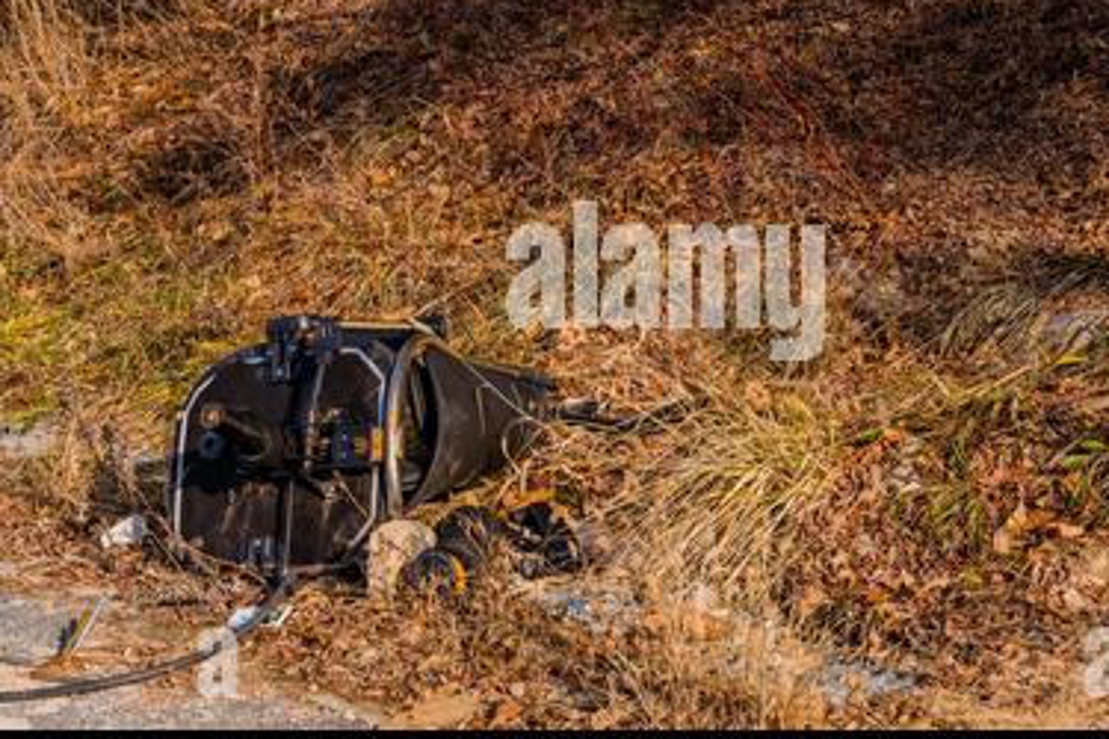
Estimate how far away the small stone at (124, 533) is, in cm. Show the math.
Endpoints: (99, 540), (148, 526)
Real size: about 17.1 cm
Size in pixels = sqrt((148 - 99)^2 + (540 - 526)^2) = 51 px
Focal length: about 2280 px
Depth = focal length * real size / size in pixels = 2280 * 17.1 / 51 = 764.5 cm
